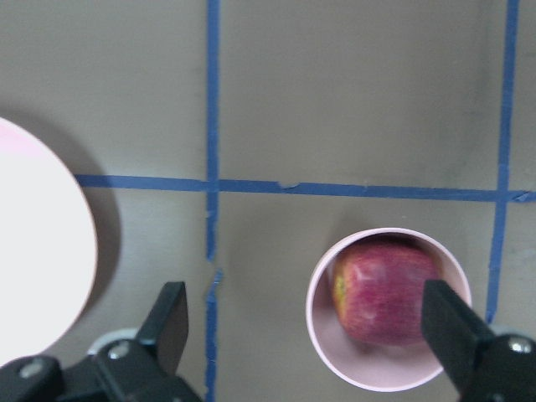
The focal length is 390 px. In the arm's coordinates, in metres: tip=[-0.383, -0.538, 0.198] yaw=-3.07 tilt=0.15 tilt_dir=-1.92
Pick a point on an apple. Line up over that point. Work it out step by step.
Apple: pixel (380, 274)
Spot straight below the gripper: (281, 232)
Error right in the picture ≈ 0.065 m
Error up in the picture ≈ -0.022 m
Picture right, in the arm's axes = (cos(yaw), sin(yaw)) = (cos(-3.07), sin(-3.07)) = (-0.997, -0.072)
Picture up, in the arm's axes = (-sin(yaw), cos(yaw)) = (0.072, -0.997)
Move = error right · picture right + error up · picture up = 0.065 · (-0.997, -0.072) + (-0.022) · (0.072, -0.997) = (-0.066, 0.017) m
Target = tip + move = (-0.383, -0.538) + (-0.066, 0.017) = (-0.449, -0.521) m
Length of the move = √((-0.066)² + 0.017²) = 0.068 m
Lined up already (within 0.02 m)? 0.068 ≥ 0.02, so no
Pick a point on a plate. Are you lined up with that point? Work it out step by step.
Plate: pixel (47, 225)
Spot straight below the gripper: (281, 232)
Error right in the picture ≈ -0.184 m
Error up in the picture ≈ 0.010 m
Picture right, in the arm's axes = (cos(yaw), sin(yaw)) = (cos(-3.07), sin(-3.07)) = (-0.997, -0.072)
Picture up, in the arm's axes = (-sin(yaw), cos(yaw)) = (0.072, -0.997)
Move = error right · picture right + error up · picture up = -0.184 · (-0.997, -0.072) + 0.010 · (0.072, -0.997) = (0.184, 0.003) m
Target = tip + move = (-0.383, -0.538) + (0.184, 0.003) = (-0.199, -0.535) m
Length of the move = √(0.184² + 0.003²) = 0.184 m
Lined up (within 0.02 m)? 0.184 ≥ 0.02, so no
